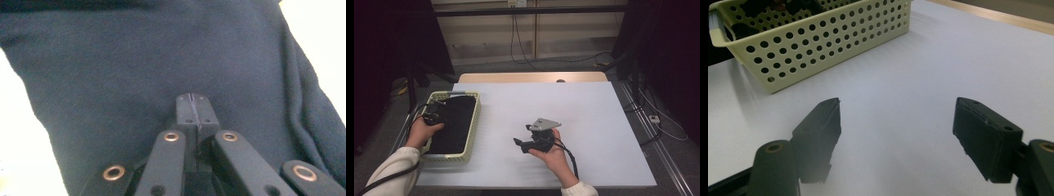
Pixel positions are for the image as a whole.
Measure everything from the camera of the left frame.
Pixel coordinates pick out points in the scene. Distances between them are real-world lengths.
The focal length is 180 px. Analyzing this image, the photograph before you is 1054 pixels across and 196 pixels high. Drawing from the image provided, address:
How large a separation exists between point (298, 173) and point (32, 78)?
0.487ft

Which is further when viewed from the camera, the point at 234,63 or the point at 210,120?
the point at 234,63

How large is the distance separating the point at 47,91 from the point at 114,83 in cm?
4.2

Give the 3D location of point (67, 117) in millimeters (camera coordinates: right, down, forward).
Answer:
(-64, 12, 108)

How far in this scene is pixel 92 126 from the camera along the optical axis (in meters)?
0.109

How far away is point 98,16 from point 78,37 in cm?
2.4

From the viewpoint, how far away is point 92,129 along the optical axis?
0.108 metres

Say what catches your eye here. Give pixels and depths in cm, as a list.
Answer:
- navy cloth (122, 61): 13.4 cm

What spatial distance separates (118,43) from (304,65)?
168 mm

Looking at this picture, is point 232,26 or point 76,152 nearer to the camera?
point 76,152

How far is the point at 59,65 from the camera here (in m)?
0.121

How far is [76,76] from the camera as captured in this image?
121 millimetres

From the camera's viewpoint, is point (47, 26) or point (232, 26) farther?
point (232, 26)

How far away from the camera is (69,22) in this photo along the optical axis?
13.3 cm

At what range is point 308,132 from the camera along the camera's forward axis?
13.9cm

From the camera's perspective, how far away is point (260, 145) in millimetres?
137

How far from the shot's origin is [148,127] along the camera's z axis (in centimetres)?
11.8

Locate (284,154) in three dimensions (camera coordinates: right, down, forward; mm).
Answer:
(87, 44, 137)
